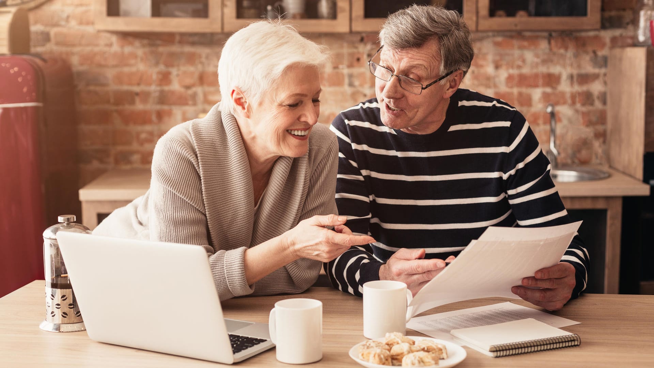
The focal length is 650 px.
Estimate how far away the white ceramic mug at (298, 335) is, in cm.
108.2
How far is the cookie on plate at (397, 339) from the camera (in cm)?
108.8
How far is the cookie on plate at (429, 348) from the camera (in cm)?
106.8
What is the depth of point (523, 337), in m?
1.164
